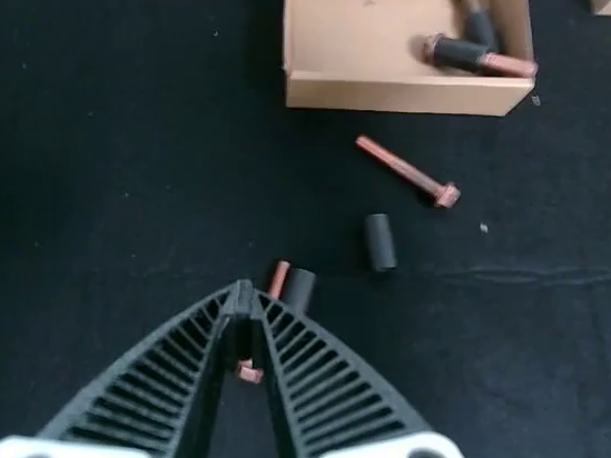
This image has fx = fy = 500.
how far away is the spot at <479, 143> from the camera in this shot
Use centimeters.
34.2 centimeters from the camera.
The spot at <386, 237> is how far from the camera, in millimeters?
I'd say 310 millimeters.
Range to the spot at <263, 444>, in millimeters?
Around 284 millimeters.
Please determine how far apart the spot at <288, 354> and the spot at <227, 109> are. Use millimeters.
About 261 millimeters.
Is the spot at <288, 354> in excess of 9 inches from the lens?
Nope.
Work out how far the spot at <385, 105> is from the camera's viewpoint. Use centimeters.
Looks like 33.1 centimeters.
